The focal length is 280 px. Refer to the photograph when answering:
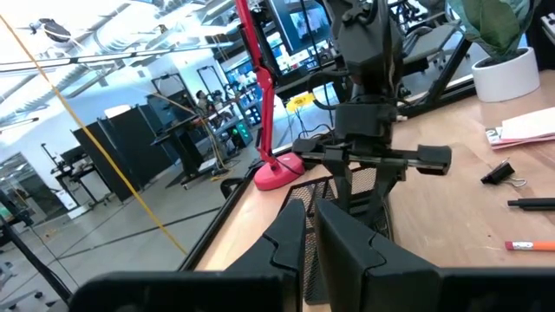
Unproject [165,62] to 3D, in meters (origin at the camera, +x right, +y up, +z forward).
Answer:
(-2.052, 1.733, 5.012)

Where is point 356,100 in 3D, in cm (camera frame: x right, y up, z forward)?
(8.6, 6.5, 31.4)

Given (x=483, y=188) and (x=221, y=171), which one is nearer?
(x=483, y=188)

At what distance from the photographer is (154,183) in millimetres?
5454

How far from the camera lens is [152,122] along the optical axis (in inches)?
196.70

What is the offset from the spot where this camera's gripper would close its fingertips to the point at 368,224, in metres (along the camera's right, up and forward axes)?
(0.092, -0.055, 0.210)

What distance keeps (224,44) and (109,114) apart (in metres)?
2.341

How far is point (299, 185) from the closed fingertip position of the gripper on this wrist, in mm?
500

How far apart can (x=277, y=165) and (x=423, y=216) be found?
0.374 metres

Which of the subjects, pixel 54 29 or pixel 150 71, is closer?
pixel 54 29

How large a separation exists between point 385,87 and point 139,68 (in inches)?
220.03

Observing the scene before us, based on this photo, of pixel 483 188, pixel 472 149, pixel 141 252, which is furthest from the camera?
pixel 141 252

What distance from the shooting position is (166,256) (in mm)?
2524

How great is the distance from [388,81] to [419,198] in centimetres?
18.0

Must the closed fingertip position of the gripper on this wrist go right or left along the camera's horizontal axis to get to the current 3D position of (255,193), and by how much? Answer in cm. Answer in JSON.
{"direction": "left", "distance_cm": 6.9}

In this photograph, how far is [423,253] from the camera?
304mm

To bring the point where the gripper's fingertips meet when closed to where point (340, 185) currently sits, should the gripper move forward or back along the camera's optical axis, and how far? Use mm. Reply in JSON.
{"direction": "forward", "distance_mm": 227}

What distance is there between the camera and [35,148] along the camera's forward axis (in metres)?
4.661

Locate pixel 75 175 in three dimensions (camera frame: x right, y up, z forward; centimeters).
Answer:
(-362.7, -28.6, 495.2)

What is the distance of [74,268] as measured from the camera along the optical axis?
3308mm

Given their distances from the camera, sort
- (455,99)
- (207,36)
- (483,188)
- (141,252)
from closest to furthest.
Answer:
(483,188)
(455,99)
(141,252)
(207,36)

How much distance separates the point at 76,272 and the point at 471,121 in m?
3.974

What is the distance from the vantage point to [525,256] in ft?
0.821

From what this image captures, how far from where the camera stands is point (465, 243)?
291mm

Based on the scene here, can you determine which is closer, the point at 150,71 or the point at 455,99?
the point at 455,99

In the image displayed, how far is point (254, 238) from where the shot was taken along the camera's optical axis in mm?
494

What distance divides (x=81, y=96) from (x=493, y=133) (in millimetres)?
5775
